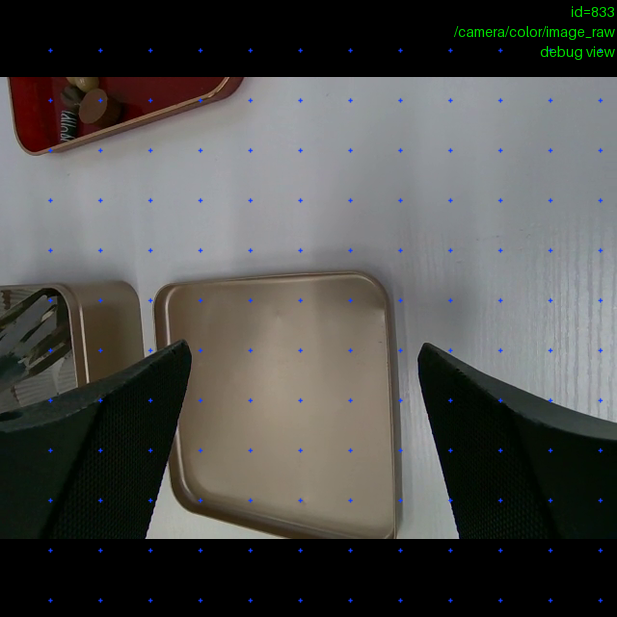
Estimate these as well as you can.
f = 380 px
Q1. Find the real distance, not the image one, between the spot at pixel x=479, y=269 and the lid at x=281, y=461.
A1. 7.4 inches

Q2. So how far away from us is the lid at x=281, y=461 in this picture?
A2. 10.8 inches

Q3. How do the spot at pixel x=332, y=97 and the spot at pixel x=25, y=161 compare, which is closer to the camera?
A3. the spot at pixel x=332, y=97

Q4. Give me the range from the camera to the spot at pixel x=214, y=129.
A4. 10.6 inches

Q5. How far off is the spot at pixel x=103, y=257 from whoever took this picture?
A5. 12.9 inches

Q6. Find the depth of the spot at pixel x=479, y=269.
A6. 8.2 inches

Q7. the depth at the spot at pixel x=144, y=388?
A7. 4.3 inches

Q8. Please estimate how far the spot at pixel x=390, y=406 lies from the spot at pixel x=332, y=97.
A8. 7.7 inches

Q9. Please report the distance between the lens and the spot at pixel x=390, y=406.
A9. 9.3 inches

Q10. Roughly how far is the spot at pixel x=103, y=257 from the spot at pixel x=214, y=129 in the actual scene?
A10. 6.0 inches

